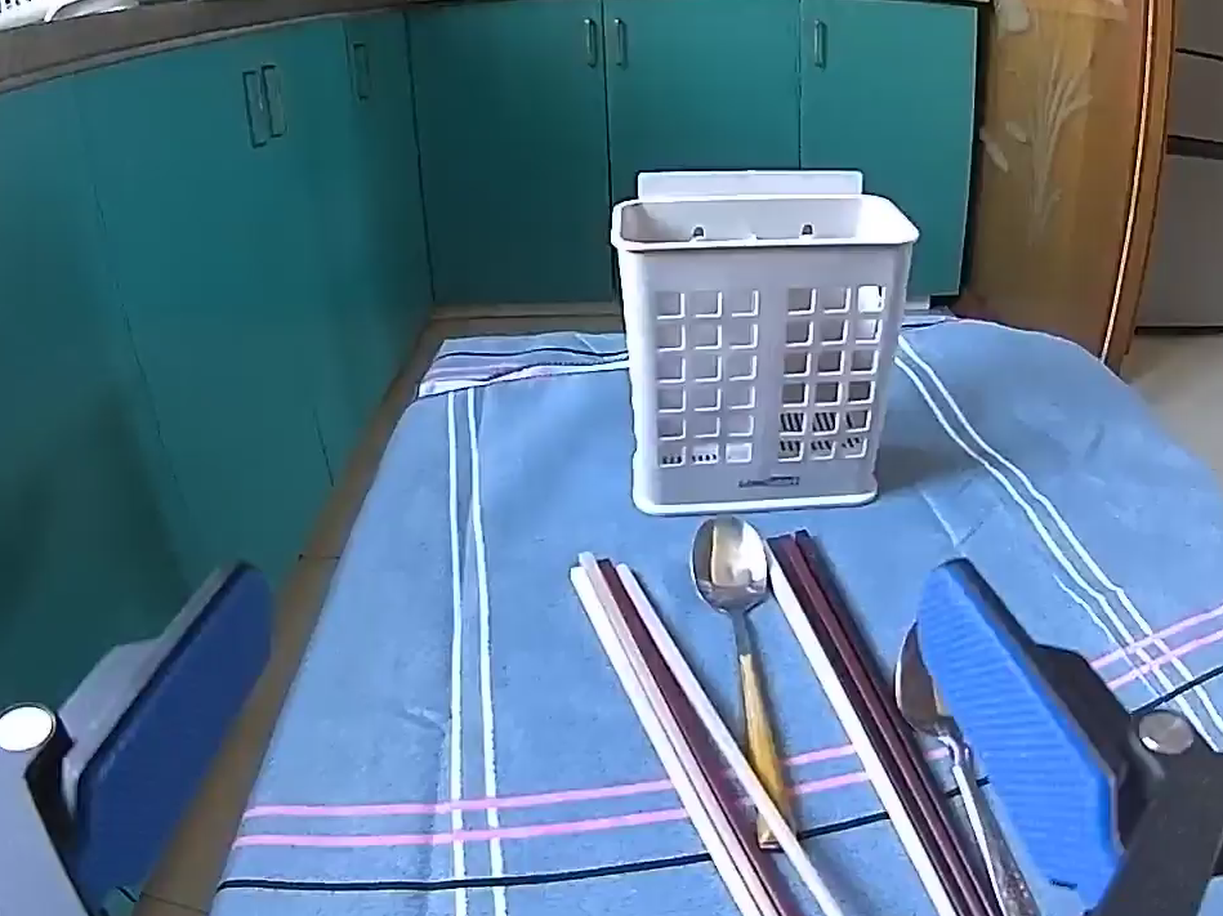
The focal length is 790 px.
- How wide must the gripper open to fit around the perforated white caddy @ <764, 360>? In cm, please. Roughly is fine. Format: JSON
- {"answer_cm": 14}
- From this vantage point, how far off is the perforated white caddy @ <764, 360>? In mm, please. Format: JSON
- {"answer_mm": 385}
